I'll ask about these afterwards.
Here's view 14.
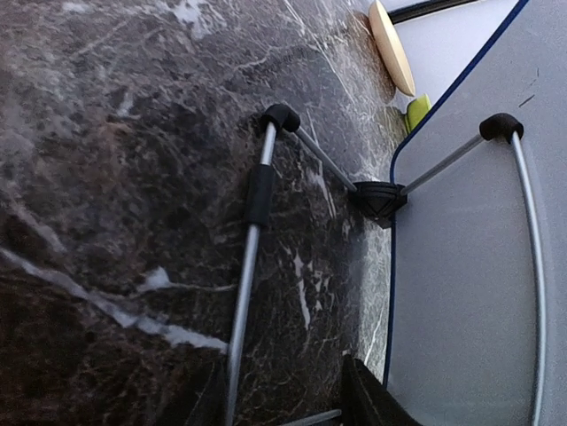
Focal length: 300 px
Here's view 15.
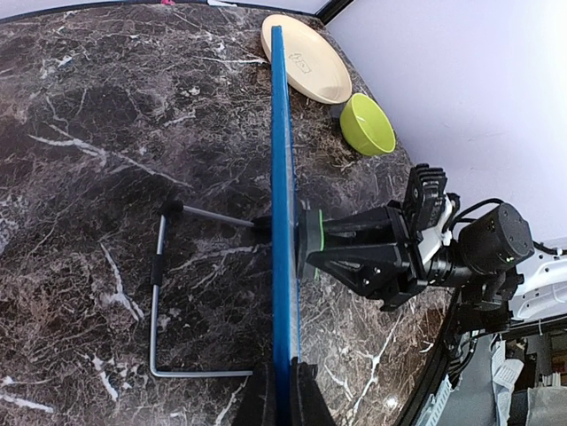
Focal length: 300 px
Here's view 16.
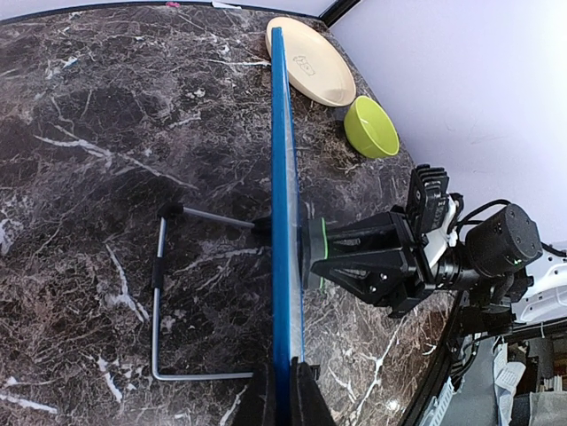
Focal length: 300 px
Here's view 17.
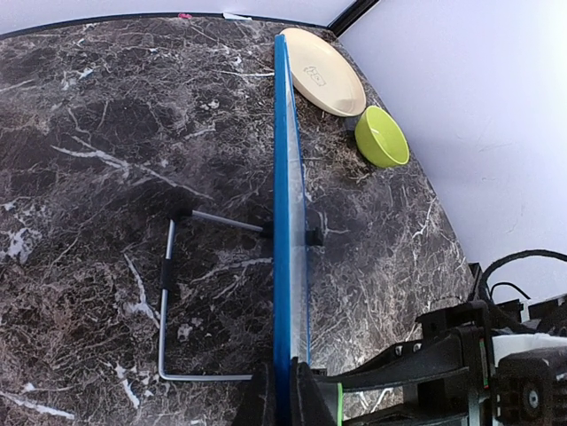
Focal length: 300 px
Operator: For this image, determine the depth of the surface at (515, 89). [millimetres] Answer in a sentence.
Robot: That's 479 millimetres.
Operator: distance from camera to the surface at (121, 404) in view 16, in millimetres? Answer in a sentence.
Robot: It's 187 millimetres away.
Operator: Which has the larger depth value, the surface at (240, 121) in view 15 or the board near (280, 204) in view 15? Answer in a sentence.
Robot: I think the surface at (240, 121) in view 15.
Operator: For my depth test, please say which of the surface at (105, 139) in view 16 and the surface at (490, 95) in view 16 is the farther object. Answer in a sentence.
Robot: I think the surface at (490, 95) in view 16.
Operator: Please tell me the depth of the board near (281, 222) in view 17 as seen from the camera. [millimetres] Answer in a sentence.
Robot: It's roughly 111 millimetres from the lens.
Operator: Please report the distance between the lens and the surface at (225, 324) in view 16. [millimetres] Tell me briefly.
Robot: 267 millimetres from the camera.
